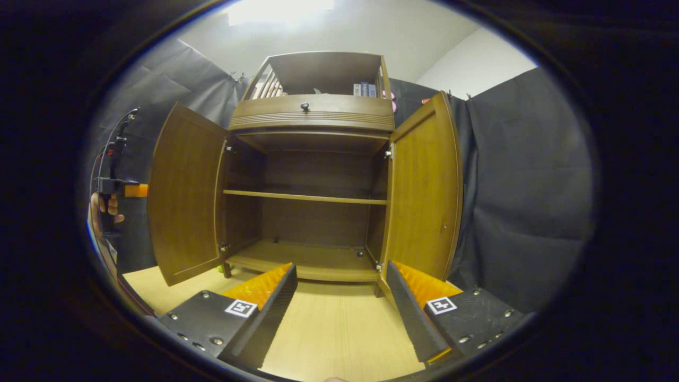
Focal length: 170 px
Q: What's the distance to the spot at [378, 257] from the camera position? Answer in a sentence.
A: Its depth is about 21.5 in.
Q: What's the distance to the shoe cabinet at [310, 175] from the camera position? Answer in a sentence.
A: Its depth is about 31.5 in.
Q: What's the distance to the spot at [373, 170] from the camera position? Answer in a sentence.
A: Its depth is about 30.8 in.
